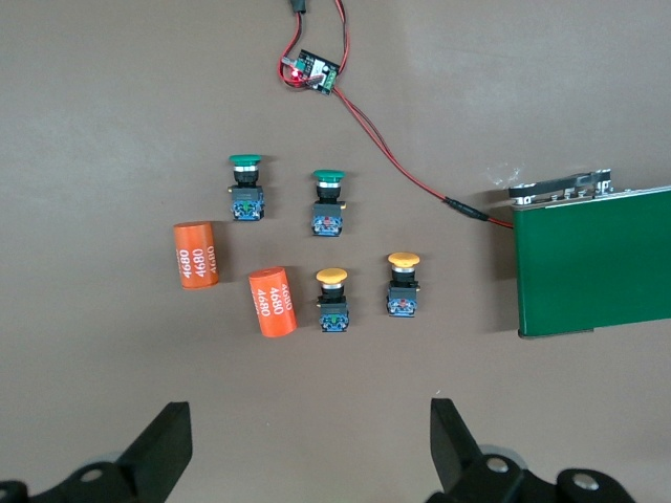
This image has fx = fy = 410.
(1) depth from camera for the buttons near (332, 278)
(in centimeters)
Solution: Around 50.5 cm.
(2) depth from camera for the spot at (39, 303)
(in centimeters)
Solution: Around 55.4 cm.
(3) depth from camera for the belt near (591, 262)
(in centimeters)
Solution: Around 44.7 cm.
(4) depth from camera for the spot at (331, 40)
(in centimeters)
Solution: Around 46.7 cm.
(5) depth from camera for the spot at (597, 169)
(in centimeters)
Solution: Around 49.2 cm.
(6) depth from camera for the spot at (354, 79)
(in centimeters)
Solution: Around 47.8 cm.
